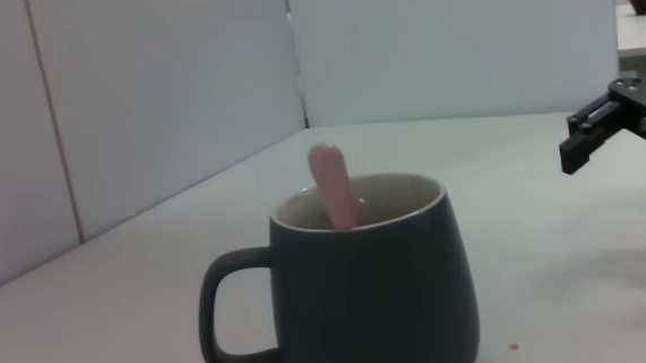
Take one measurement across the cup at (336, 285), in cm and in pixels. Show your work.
Actual span ~ 11.6 cm
Edge pixels: (203, 285), (472, 285)
Span in pixels = 472 - 203 = 269 px
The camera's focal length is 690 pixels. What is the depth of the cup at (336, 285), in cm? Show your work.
Distance from the camera = focal length * actual span / span in pixels = 690 * 11.6 / 269 = 29.8 cm
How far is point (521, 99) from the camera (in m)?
0.81
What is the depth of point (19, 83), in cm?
53.4
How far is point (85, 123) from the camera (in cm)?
58.9
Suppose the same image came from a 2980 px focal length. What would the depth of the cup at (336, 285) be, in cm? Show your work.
Distance from the camera = focal length * actual span / span in pixels = 2980 * 11.6 / 269 = 128.5 cm
